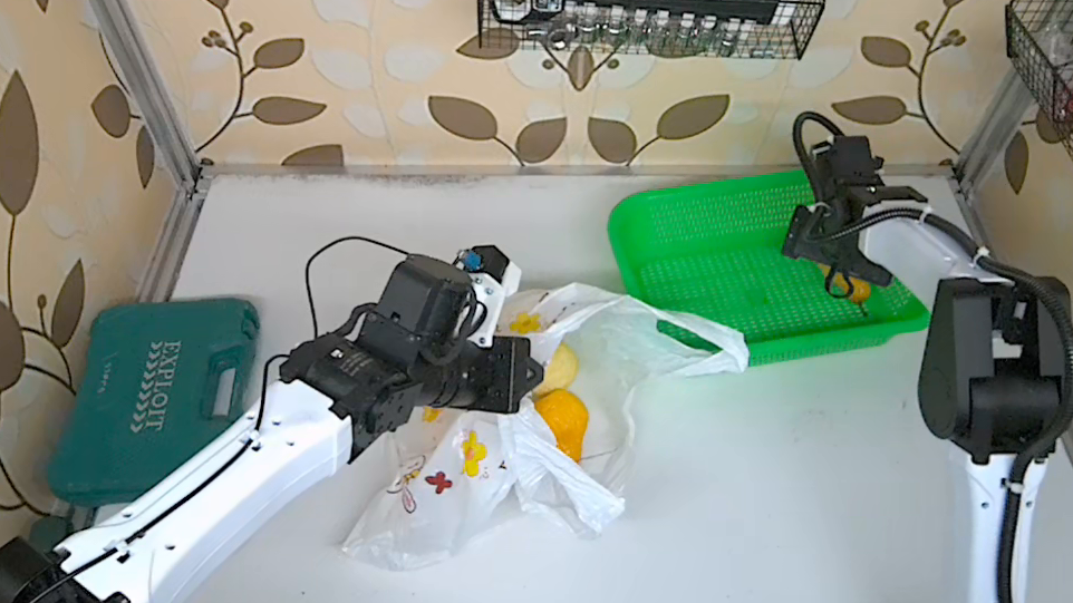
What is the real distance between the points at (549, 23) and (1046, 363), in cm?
56.8
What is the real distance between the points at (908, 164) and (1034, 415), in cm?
72.7
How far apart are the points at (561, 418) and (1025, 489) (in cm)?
45.1
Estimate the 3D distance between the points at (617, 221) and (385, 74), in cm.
38.7
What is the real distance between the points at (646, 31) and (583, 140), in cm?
35.0
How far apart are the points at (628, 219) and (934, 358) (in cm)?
48.4
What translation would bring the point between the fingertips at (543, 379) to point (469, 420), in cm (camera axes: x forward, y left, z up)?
-0.9, 7.2, -3.8
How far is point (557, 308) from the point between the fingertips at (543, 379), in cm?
9.3
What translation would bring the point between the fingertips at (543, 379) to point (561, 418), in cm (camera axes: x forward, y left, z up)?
11.7, -2.2, -6.2
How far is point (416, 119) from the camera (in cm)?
120.6
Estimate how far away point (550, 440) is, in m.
0.743
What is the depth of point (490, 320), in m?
0.730
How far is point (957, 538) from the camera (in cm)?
65.4
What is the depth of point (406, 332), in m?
0.619
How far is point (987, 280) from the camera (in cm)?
63.6
